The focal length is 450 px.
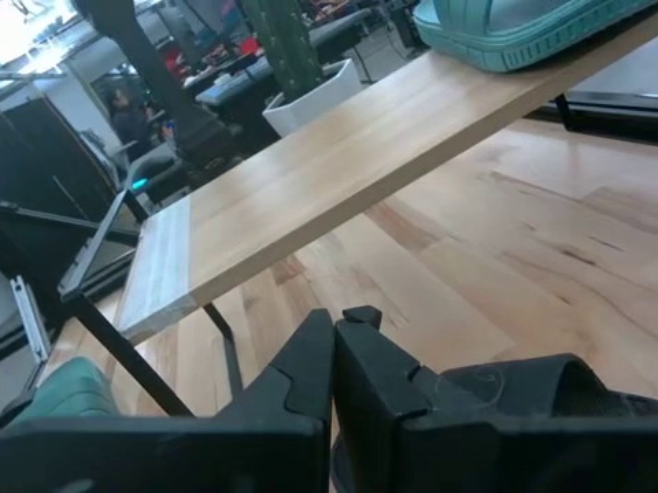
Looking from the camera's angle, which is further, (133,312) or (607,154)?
(607,154)

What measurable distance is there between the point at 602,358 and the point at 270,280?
331 mm

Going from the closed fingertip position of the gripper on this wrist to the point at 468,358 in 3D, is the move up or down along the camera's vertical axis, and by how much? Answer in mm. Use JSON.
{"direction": "down", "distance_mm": 54}

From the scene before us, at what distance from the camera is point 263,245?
22.7 centimetres

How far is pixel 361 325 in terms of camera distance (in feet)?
0.315

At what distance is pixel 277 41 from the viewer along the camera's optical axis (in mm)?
574

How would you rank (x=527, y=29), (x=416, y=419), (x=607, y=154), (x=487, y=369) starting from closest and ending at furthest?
(x=416, y=419), (x=487, y=369), (x=527, y=29), (x=607, y=154)

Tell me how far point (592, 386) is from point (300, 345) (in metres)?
0.172

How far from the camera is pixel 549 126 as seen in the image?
19.95 inches

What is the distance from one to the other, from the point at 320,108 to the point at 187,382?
0.377 m

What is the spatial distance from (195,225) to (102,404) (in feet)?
0.696

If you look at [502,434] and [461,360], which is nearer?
[502,434]

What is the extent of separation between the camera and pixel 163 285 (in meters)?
0.242

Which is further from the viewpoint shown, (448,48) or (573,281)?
(448,48)

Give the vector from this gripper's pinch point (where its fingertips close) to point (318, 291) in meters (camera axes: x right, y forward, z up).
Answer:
(-0.012, 0.334, -0.025)

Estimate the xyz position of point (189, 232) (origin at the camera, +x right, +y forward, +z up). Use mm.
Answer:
(-97, 302, 10)

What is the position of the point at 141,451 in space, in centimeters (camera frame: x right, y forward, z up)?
(-1.5, 3.4, -1.6)

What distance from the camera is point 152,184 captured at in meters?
1.053

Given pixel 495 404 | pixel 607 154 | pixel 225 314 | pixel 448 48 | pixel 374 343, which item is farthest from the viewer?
pixel 225 314

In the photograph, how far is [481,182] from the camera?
0.474m

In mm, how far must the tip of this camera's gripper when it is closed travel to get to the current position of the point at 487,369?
137

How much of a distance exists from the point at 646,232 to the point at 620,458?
13.56 inches

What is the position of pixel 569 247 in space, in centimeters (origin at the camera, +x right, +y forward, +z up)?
(17.6, 34.3, -0.1)

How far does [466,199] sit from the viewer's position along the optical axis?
46.0 centimetres

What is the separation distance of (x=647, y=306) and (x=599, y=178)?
0.154 m

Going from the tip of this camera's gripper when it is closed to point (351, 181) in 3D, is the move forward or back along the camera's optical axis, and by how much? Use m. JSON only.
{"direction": "forward", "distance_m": 0.134}

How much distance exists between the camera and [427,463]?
2.06 inches
